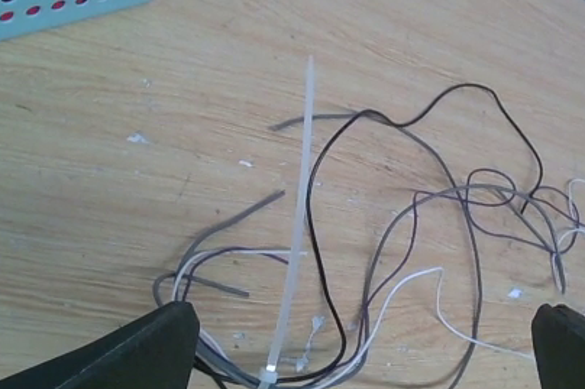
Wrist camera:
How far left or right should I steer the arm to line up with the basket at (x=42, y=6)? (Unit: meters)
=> Roughly 0.17 m left.
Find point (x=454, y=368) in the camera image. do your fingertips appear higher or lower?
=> In the camera image, the fingertips appear higher than point (x=454, y=368).
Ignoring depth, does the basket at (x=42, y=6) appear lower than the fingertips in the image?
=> No.
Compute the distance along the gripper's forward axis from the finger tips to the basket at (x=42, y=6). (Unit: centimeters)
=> I'd say 22 cm.
